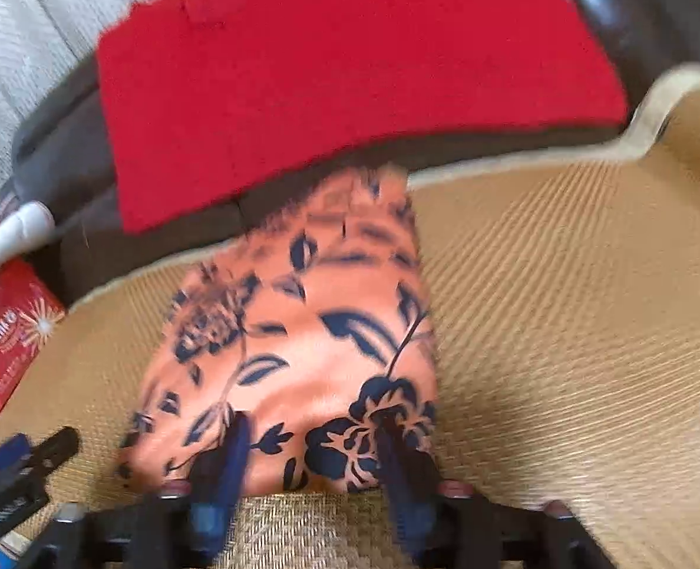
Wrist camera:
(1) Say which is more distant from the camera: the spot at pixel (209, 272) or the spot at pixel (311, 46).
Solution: The spot at pixel (311, 46).
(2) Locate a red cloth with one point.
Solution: (350, 56)
